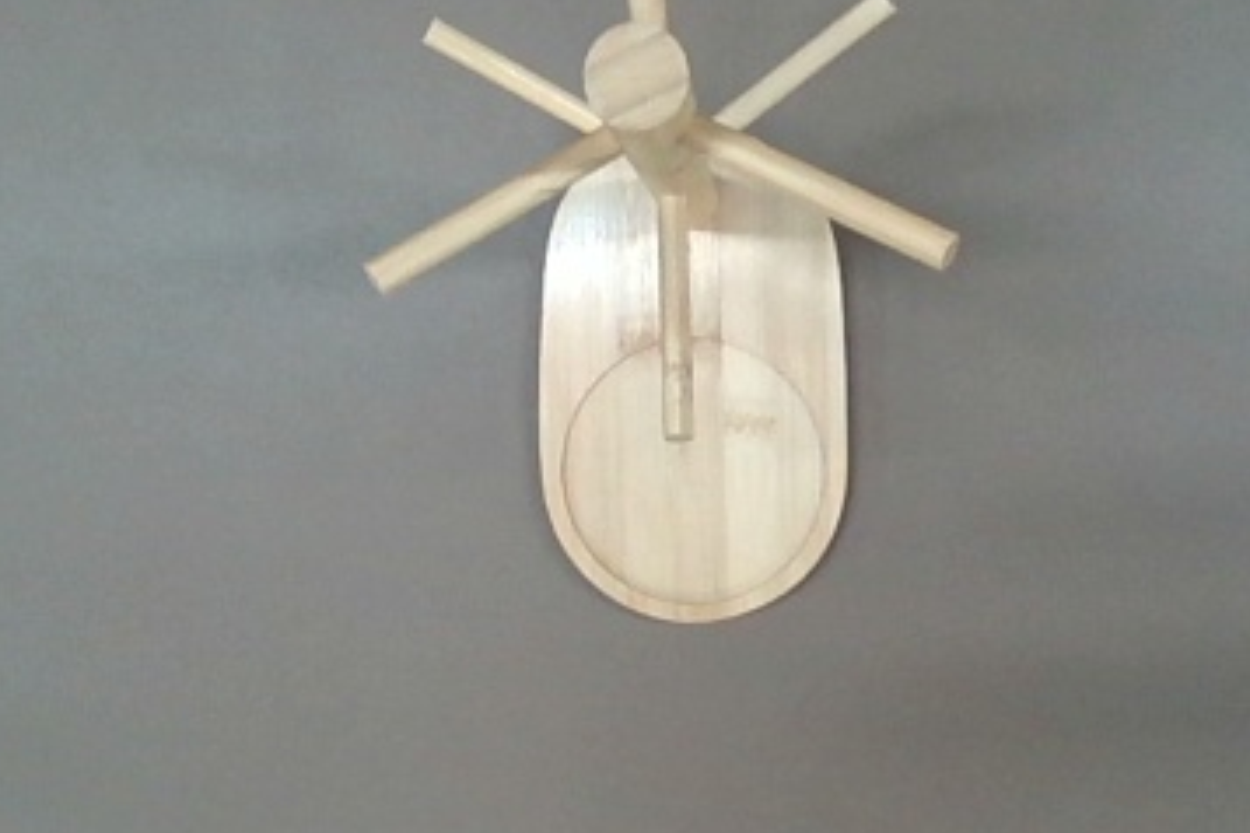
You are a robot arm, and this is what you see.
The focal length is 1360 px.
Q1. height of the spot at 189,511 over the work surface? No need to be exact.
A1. 0 centimeters.

